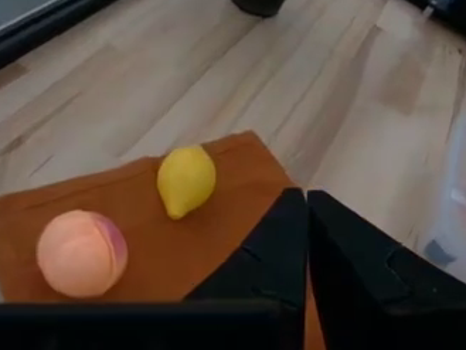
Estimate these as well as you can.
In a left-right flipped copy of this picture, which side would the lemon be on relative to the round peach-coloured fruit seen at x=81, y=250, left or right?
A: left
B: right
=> A
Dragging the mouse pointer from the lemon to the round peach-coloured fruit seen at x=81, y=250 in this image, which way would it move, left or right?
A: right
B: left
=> B
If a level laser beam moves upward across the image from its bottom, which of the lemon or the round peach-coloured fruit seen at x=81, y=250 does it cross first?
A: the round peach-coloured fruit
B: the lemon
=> A
